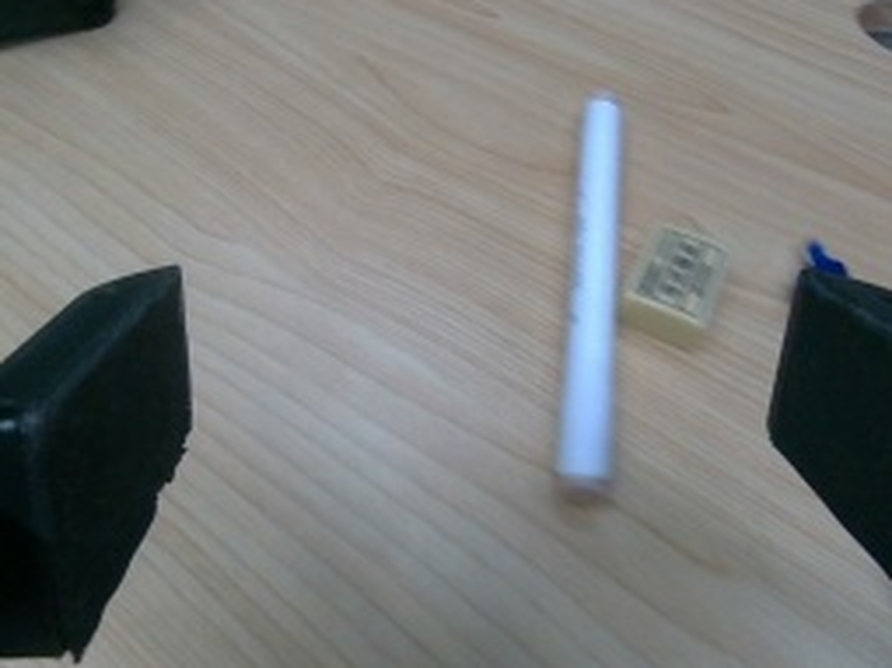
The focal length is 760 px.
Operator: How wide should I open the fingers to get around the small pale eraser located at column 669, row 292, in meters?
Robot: ~0.023 meters
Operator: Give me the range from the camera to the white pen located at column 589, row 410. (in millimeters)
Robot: ~181 millimeters
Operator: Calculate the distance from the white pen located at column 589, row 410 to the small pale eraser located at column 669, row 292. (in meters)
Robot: ~0.044 meters
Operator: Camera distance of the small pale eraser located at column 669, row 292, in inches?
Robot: ~8.0 inches
